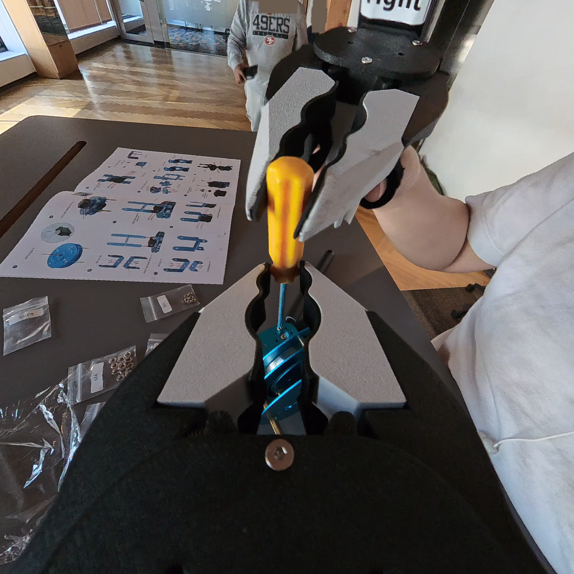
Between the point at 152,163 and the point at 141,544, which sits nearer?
the point at 141,544

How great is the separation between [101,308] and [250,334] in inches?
11.70

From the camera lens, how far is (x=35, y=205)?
0.401 m

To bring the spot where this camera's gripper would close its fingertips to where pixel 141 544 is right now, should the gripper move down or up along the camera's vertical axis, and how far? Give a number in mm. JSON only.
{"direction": "down", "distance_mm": 57}

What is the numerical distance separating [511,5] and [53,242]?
133.19 inches

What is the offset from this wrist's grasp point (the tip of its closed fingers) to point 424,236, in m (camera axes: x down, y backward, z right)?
(-0.048, -0.144, 0.170)

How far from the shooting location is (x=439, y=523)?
0.135ft

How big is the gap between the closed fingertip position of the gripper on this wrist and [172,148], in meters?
0.631

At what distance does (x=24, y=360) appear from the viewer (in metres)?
0.245

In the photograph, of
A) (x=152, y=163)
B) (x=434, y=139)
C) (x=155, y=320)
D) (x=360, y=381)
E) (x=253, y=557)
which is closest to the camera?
(x=253, y=557)

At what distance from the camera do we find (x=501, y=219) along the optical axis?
275mm

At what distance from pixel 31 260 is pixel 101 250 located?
82mm

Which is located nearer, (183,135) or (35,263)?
(35,263)

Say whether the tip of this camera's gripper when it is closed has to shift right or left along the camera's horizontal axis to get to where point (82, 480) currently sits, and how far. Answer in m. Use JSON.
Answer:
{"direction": "left", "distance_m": 0.042}

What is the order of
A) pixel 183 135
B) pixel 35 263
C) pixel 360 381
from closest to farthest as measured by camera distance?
pixel 360 381 → pixel 35 263 → pixel 183 135

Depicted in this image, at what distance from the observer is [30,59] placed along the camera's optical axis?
411.3 centimetres

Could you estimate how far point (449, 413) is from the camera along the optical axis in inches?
2.40

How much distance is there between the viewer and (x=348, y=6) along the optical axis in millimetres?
1855

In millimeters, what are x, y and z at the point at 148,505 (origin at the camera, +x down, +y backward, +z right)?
(40, -43, -25)

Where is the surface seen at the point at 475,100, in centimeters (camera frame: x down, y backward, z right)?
(-169.7, -219.7, 172.2)

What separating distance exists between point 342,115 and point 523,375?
0.276m

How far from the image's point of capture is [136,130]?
0.648 m

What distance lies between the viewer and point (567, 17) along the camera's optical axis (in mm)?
1599

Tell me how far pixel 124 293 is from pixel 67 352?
0.087 meters

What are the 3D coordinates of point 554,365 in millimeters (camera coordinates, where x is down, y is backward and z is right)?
(67, -208, 231)

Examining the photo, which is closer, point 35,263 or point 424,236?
point 424,236

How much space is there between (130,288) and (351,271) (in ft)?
1.052
